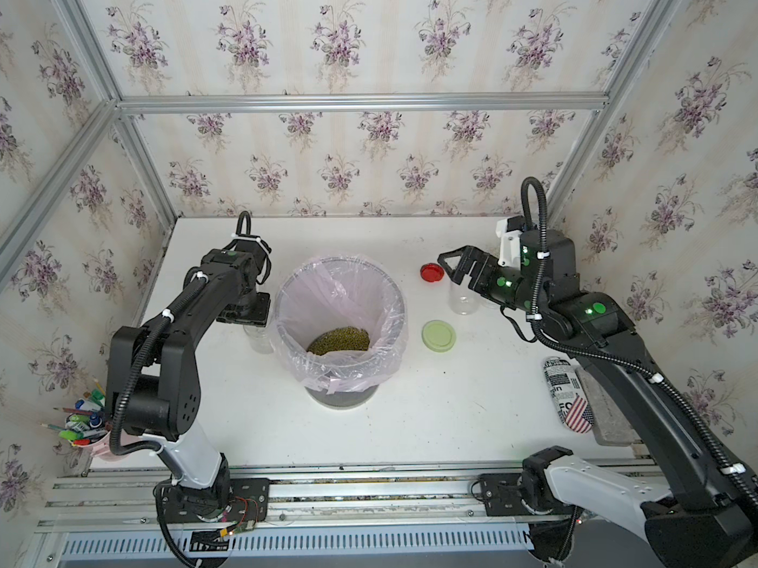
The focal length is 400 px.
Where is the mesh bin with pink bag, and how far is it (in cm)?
(339, 328), 95.2 cm
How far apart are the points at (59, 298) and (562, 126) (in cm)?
125.9
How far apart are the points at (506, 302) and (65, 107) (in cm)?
92.6
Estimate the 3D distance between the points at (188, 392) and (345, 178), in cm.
82.3
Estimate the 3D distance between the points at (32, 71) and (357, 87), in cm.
65.6
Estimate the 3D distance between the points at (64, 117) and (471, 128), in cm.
95.0
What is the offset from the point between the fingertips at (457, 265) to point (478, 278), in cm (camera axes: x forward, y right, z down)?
-10.8, 0.5, 1.7
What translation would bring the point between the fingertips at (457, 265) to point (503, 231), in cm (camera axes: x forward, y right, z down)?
-7.4, 5.7, -6.0
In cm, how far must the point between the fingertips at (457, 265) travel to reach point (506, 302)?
14.3
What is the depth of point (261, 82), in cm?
95.9
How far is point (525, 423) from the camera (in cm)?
84.4
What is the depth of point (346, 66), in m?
0.941
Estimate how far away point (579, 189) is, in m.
1.146
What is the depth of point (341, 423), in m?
0.843
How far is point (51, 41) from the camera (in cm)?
76.7
